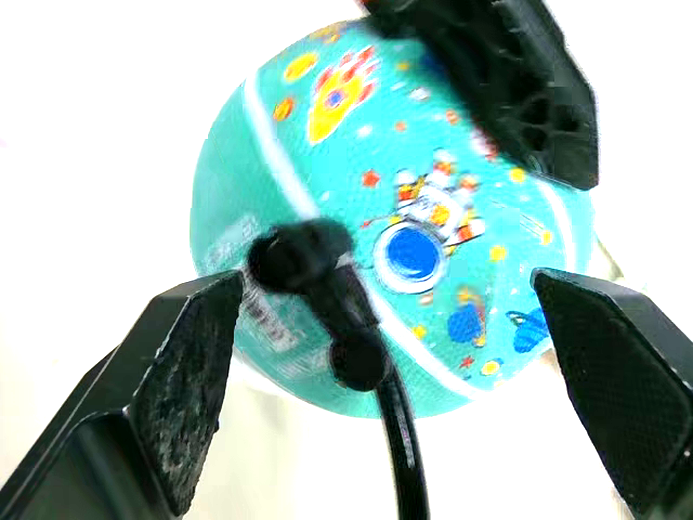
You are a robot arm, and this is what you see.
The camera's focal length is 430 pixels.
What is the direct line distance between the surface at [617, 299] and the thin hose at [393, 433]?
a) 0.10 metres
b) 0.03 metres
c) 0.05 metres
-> c
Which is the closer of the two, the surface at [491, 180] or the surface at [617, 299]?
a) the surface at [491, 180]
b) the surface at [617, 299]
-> b
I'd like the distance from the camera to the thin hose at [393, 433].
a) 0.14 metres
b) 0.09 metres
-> b
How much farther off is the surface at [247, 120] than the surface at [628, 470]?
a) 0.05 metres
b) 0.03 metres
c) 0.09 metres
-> a
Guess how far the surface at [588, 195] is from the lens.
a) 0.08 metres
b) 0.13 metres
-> b
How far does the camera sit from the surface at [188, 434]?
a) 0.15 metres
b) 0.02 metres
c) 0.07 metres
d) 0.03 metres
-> c
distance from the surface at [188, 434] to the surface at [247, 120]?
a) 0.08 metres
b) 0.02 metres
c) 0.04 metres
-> a
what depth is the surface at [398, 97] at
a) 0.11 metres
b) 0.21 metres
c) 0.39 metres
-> a
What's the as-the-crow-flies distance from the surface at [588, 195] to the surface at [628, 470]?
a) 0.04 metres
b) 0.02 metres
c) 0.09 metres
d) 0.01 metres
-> c
